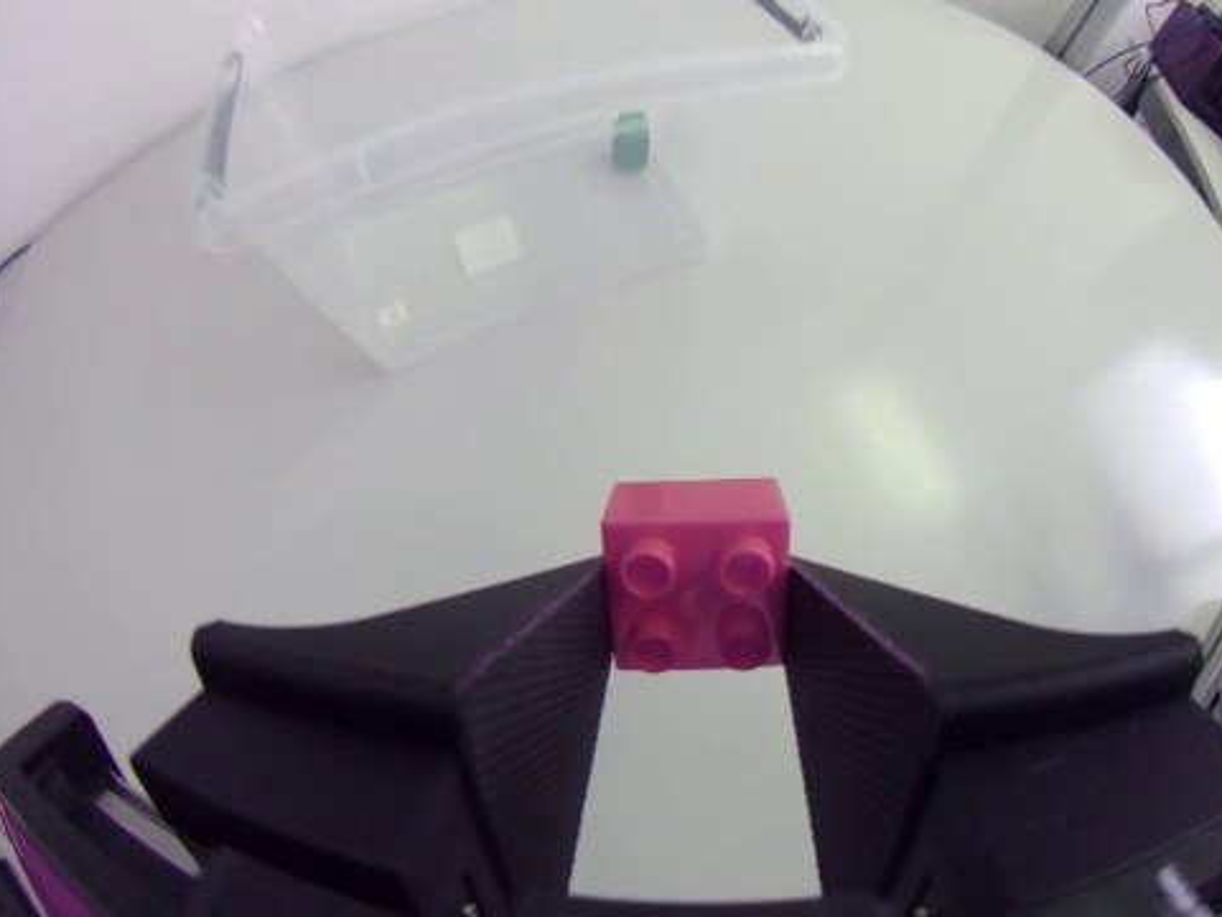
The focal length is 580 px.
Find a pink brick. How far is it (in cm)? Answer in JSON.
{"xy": [698, 574], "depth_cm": 9.3}
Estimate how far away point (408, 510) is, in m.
0.281
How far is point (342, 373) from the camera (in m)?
0.303
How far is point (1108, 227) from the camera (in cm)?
48.6
